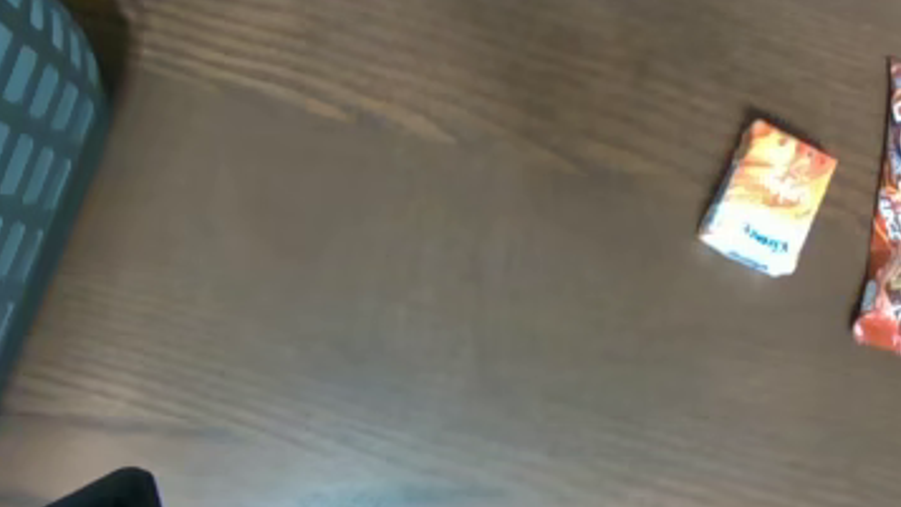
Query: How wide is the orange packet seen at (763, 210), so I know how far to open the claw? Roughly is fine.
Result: Approx. 54 mm.
